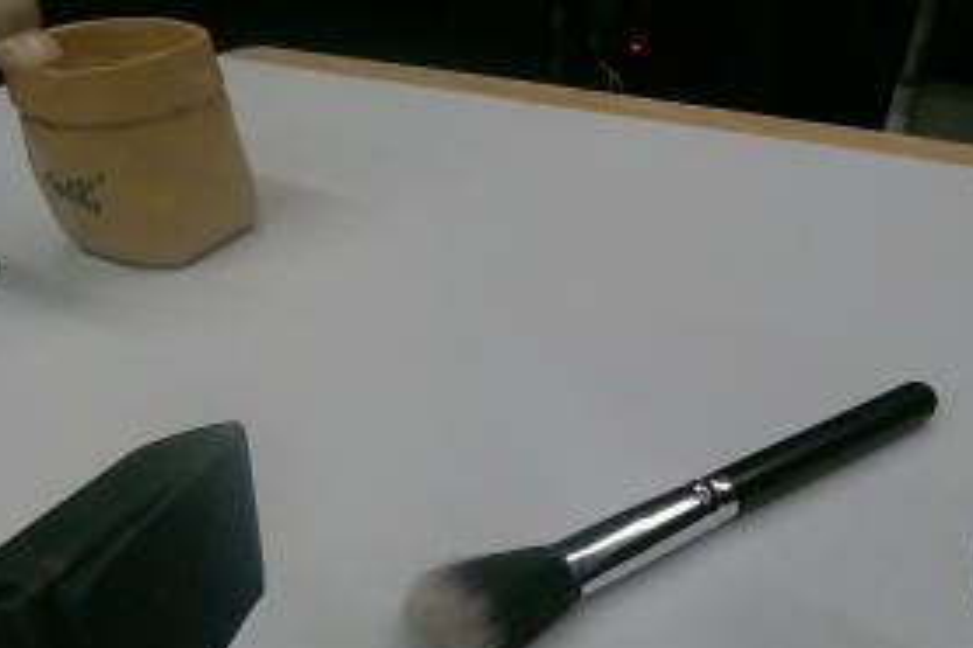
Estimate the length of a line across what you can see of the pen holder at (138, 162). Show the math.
Physical span ≈ 7.7 cm
Edge pixels: (32, 172), (227, 115)
Span in pixels = √((227 - 32)² + (172 - 115)²) = 203 px
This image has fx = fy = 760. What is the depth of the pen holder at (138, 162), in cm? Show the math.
Distance from the camera = focal length × physical span / span in pixels = 760 × 7.7 / 203 = 28.8 cm
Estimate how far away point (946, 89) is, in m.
1.426
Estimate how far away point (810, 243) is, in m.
0.300
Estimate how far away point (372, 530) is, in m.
0.191
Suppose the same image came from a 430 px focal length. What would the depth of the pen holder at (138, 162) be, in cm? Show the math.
Distance from the camera = focal length × physical span / span in pixels = 430 × 7.7 / 203 = 16.3 cm
